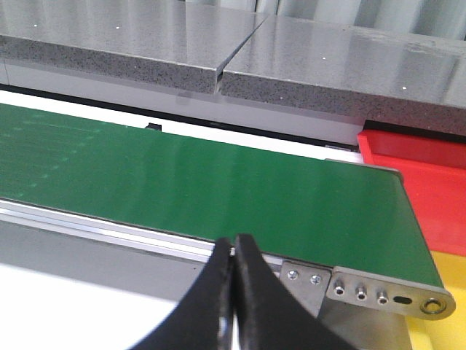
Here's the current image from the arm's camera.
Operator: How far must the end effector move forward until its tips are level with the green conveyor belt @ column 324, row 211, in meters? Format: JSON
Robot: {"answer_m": 0.167}
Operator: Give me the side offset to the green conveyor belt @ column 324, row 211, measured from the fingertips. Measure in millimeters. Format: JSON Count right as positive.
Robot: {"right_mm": 73}
